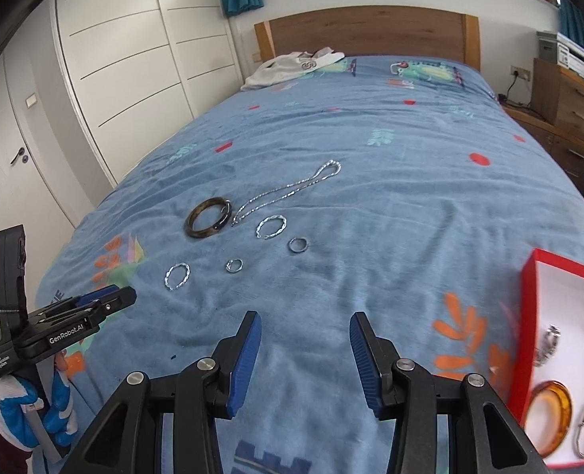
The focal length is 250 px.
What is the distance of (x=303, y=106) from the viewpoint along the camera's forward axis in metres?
0.684

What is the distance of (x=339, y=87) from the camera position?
32.99 inches

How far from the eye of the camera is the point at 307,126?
535 mm

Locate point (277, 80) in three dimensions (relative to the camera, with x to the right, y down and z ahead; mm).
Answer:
(-90, -869, 1158)

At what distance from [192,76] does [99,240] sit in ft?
4.613

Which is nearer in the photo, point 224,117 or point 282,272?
point 282,272

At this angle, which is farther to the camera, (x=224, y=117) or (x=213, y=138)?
(x=224, y=117)

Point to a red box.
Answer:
(528,301)

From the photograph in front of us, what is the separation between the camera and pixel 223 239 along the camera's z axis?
0.308 meters

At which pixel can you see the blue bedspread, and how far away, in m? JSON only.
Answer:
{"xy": [379, 206], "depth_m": 0.284}

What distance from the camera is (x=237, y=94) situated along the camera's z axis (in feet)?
3.958

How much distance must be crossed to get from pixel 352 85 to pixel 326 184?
0.772 meters

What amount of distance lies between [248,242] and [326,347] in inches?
6.23

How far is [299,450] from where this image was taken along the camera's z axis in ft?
0.425

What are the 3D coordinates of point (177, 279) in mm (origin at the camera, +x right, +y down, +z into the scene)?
(-145, 51, 282)

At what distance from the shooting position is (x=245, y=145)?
510 mm

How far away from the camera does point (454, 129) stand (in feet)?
1.457

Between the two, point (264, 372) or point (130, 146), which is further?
point (130, 146)

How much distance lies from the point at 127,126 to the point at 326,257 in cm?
131.1
